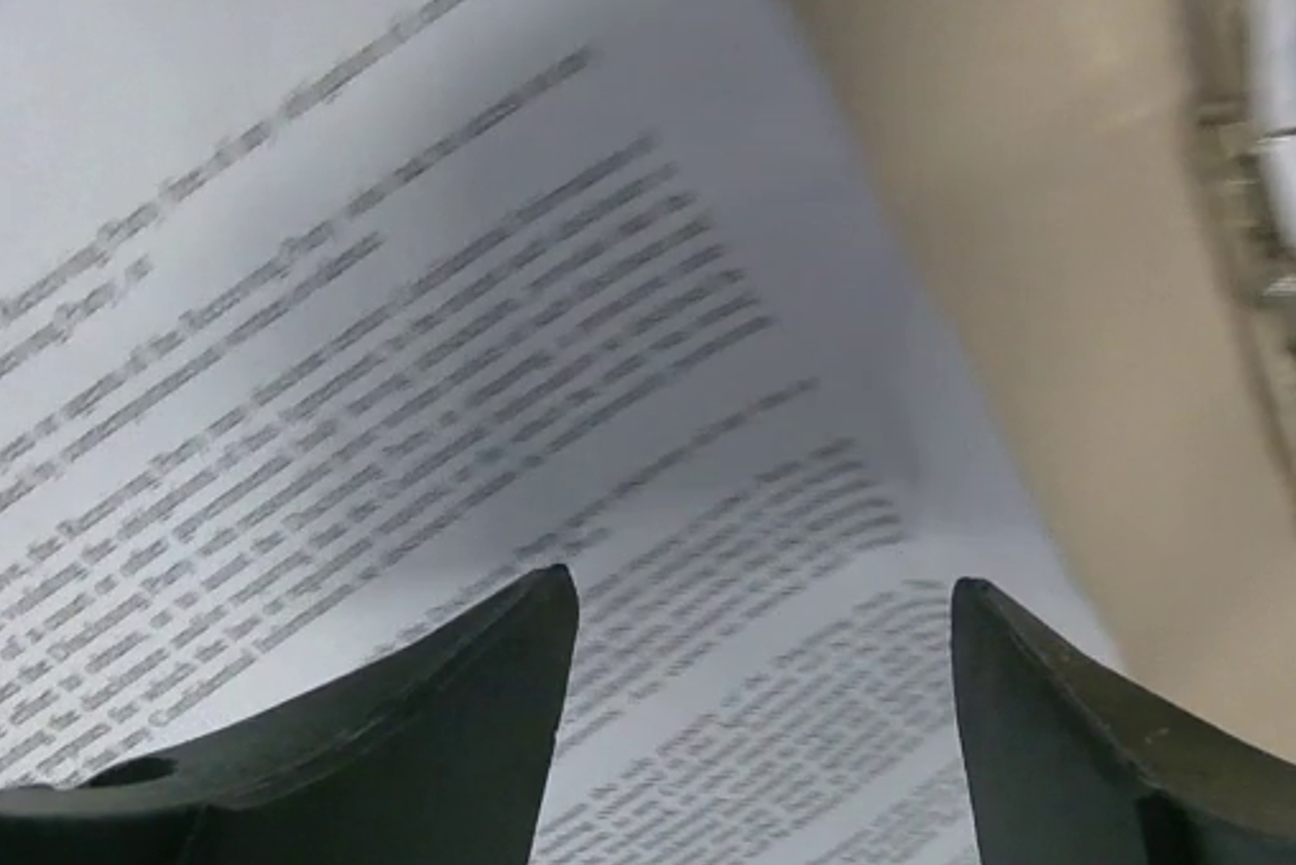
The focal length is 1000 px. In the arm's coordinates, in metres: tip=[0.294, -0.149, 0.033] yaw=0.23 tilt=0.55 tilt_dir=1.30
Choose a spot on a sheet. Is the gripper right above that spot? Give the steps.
Sheet: pixel (447, 253)
Where the gripper would land: (729, 537)
Error right in the image ≈ -0.039 m
Error up in the image ≈ 0.049 m
Image right, in the arm's axes = (cos(yaw), sin(yaw)) = (cos(0.23), sin(0.23)) = (0.974, 0.228)
Image up, in the arm's axes = (-sin(yaw), cos(yaw)) = (-0.228, 0.974)
Move = error right * image right + error up * image up = -0.039 * (0.974, 0.228) + 0.049 * (-0.228, 0.974) = (-0.049, 0.039) m
Target = tip + move = (0.294, -0.149) + (-0.049, 0.039) = (0.245, -0.110) m
Length of the move = sqrt((-0.049)^2 + 0.039^2) = 0.063 m
Lined up (within 0.02 m)? 0.063 >= 0.02, so no
